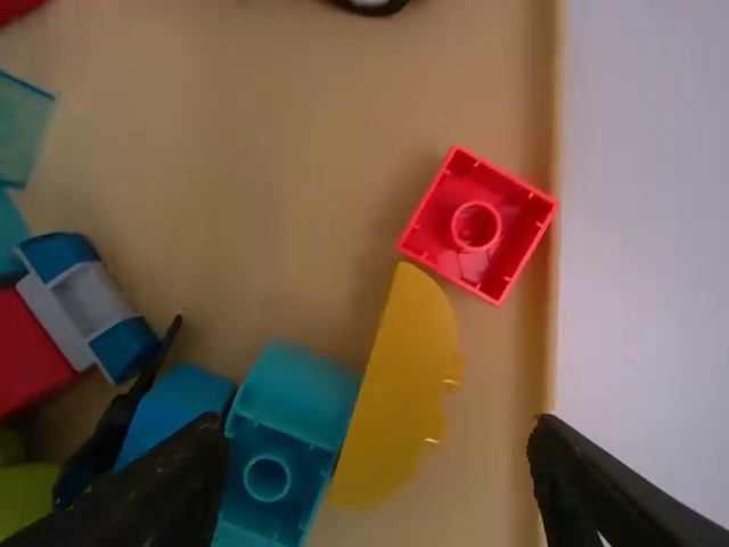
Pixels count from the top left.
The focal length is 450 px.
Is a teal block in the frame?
yes

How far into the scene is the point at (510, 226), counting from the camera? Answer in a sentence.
The point at (510, 226) is at a depth of 5 inches.

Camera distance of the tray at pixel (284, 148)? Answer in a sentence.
The camera is separated from the tray at pixel (284, 148) by 6 inches.

